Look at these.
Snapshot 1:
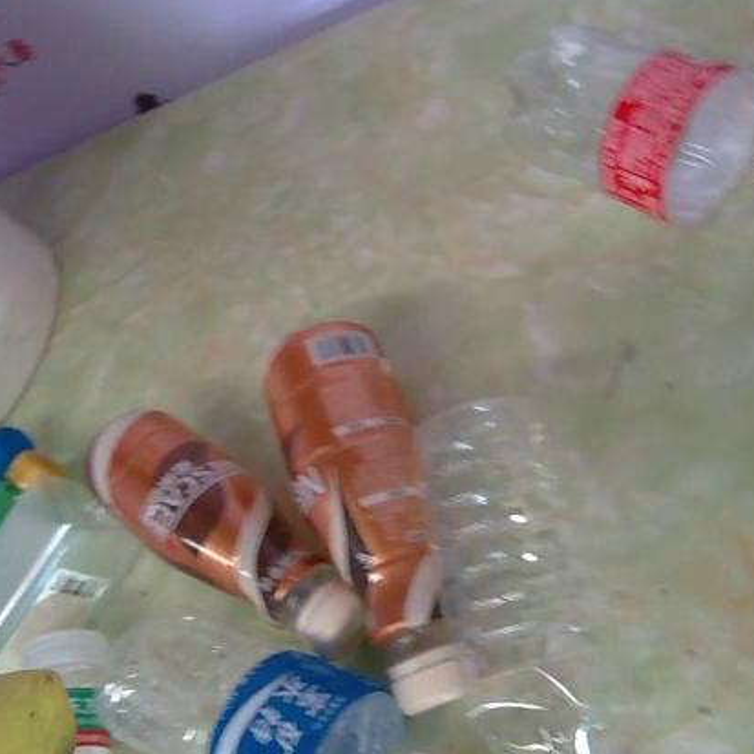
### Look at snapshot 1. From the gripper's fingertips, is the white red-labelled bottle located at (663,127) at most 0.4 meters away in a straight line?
yes

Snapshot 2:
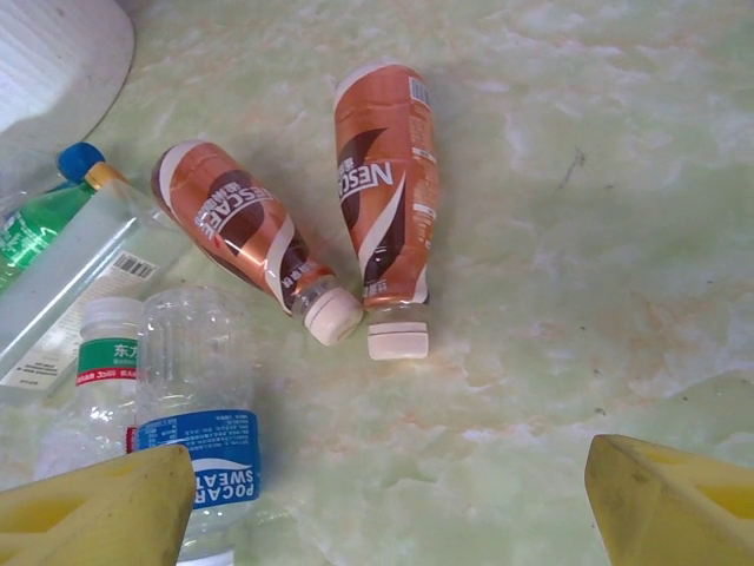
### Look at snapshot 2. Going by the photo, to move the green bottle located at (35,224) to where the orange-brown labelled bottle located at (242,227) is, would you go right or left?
right

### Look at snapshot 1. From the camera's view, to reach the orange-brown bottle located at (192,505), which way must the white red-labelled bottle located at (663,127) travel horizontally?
left

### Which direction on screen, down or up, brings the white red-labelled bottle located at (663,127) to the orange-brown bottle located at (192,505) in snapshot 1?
down

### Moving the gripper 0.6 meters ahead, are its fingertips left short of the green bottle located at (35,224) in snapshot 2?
no

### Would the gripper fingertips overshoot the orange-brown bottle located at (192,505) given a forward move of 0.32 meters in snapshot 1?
yes

